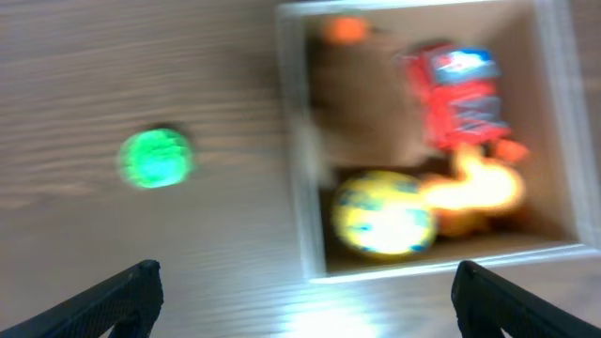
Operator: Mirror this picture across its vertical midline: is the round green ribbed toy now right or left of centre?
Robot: right
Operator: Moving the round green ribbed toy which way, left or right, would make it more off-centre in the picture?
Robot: left
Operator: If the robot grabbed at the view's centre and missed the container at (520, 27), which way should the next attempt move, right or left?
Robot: right
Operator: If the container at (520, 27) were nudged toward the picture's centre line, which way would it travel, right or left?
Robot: left
